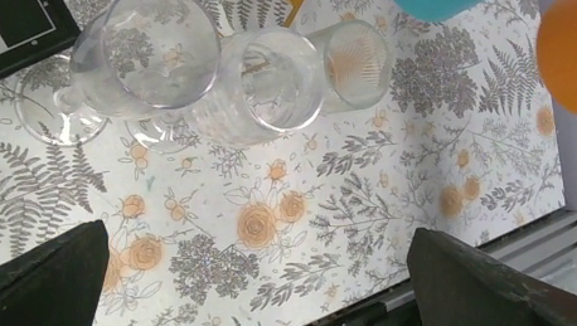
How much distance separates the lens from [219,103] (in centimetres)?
30.0

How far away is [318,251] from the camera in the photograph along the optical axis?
531mm

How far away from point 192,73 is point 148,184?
216 millimetres

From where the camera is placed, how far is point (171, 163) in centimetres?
44.9

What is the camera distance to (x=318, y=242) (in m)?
0.531

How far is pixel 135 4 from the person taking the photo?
0.222 meters

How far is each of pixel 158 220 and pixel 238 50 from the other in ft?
0.666

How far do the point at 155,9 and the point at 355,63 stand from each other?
21.2 centimetres

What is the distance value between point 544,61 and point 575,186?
505 millimetres

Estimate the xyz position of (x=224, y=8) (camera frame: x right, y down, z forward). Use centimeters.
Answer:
(-5.7, -13.7, 48.0)

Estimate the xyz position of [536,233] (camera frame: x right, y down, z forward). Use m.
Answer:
(0.327, 0.094, 0.727)

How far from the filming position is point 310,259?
526 mm

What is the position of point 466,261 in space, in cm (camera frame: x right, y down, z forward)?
(3.7, 2.1, 11.5)

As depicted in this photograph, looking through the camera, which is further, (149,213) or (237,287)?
(237,287)

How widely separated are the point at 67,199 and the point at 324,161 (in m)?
0.245

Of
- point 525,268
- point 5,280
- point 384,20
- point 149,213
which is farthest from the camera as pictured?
point 525,268

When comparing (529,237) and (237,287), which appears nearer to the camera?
(237,287)

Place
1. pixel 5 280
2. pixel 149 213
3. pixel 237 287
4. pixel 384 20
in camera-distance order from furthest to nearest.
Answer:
pixel 384 20, pixel 237 287, pixel 149 213, pixel 5 280

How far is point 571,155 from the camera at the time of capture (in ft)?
2.525

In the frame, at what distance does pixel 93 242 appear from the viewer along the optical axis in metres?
0.138

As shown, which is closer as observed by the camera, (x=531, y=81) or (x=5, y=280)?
(x=5, y=280)

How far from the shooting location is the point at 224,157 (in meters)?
0.477

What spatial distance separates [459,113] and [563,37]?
32.5cm
